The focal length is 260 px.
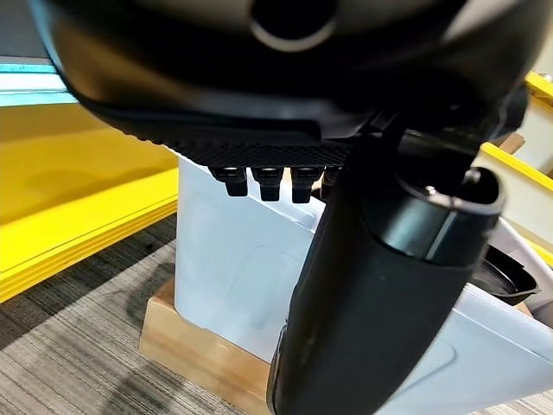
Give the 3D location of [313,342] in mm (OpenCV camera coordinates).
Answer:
(8, 36, 77)

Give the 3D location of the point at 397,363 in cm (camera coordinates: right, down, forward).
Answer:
(3.1, 4.0, 7.2)

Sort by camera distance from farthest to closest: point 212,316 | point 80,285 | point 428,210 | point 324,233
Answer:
point 80,285, point 212,316, point 324,233, point 428,210

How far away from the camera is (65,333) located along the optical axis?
512mm

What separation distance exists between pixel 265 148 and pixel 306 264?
0.128 feet

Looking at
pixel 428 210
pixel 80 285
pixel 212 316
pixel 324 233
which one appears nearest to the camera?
pixel 428 210

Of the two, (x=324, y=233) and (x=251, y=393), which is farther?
(x=251, y=393)

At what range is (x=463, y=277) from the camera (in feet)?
0.192

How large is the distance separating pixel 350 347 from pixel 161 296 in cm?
46.3

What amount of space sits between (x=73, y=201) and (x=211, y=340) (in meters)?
0.331

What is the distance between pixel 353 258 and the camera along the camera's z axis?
0.062 metres

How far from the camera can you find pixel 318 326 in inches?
2.92

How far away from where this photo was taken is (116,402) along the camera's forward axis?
46.2 cm

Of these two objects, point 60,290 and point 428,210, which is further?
point 60,290

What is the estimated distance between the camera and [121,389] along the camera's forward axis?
1.568ft

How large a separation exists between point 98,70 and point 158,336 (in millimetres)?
543

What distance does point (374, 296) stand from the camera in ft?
0.207

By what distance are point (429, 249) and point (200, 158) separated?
0.066 m

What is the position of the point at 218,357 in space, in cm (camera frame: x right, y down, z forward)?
(-12.3, 25.0, 47.6)

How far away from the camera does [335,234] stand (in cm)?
6.7

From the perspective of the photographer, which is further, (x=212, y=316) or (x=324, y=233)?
(x=212, y=316)

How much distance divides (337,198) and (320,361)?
0.048 metres

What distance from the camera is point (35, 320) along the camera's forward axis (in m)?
0.508
